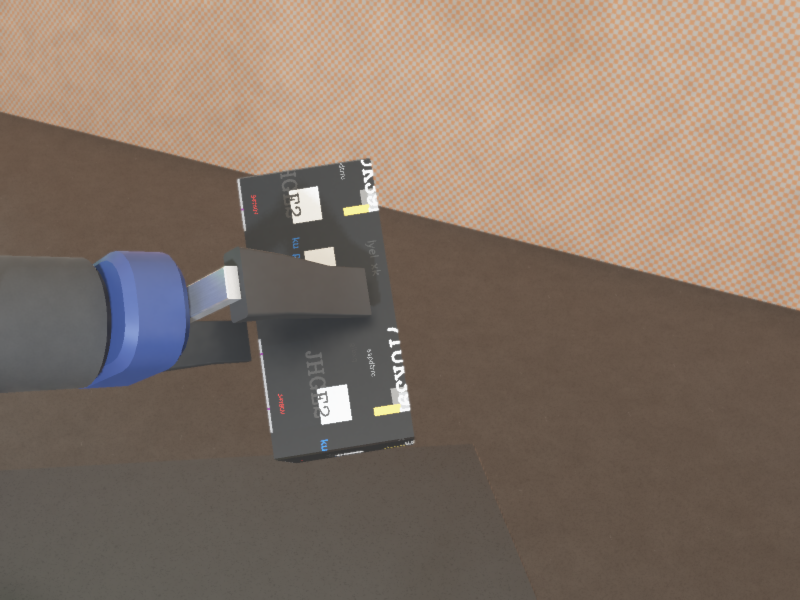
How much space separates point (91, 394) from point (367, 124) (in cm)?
139.0

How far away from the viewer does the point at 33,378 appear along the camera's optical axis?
0.359 meters

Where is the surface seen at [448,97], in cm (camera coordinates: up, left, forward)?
(61.5, -14.7, 296.7)

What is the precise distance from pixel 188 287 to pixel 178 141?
3288 mm

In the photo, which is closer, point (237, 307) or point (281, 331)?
point (237, 307)

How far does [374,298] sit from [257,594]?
0.417m

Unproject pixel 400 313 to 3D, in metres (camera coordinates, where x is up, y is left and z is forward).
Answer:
(-0.035, -0.001, 2.554)

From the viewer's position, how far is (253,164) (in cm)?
341.6

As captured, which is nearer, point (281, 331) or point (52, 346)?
point (52, 346)

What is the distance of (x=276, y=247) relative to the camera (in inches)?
17.09

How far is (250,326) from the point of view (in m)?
2.444

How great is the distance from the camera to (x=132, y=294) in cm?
36.3

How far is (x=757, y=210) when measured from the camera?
2660 millimetres

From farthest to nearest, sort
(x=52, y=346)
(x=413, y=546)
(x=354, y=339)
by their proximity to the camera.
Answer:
(x=413, y=546), (x=354, y=339), (x=52, y=346)

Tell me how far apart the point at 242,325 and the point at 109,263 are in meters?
0.124

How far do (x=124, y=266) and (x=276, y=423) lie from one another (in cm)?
9.8

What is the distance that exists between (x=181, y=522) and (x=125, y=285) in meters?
0.514

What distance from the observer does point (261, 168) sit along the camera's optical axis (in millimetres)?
3406

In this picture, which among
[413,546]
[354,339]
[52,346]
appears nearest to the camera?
[52,346]

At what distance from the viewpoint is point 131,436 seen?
6.557 feet

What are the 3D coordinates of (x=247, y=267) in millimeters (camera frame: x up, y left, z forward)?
(12, 57, 363)

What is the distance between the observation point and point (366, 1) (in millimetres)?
2975

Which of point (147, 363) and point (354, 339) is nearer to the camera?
point (147, 363)
